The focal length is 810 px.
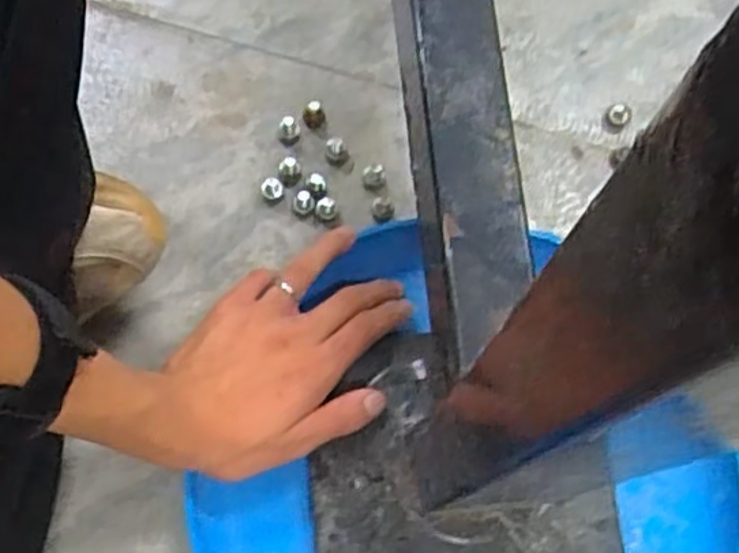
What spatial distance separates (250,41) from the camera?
55.6 cm

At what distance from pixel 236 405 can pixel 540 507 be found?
0.167m

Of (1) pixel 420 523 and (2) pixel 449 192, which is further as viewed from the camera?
(1) pixel 420 523

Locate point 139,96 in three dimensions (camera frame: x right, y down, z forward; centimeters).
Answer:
(-15.4, -11.9, 53.7)

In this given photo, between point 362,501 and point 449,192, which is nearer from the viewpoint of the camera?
point 449,192

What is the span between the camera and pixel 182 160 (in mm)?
522

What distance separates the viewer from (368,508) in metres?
0.424

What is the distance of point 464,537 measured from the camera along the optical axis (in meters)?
0.419

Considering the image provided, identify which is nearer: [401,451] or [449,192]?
[449,192]

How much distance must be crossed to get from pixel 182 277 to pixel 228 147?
93 millimetres

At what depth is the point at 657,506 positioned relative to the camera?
0.460m

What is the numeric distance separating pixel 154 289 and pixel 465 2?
23.8 centimetres

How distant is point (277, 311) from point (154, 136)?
168mm

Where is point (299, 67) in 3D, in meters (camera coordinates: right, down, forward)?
(-0.049, -0.138, 0.553)

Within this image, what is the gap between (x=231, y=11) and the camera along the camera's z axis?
0.559 m

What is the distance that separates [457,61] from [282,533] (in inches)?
10.20

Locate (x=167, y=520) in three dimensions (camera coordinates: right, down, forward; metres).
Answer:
(-0.116, 0.139, 0.442)

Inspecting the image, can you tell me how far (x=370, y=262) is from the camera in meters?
0.480

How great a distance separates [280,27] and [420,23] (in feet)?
0.577

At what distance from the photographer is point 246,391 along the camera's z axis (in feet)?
1.344

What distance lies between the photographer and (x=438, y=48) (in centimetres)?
40.3
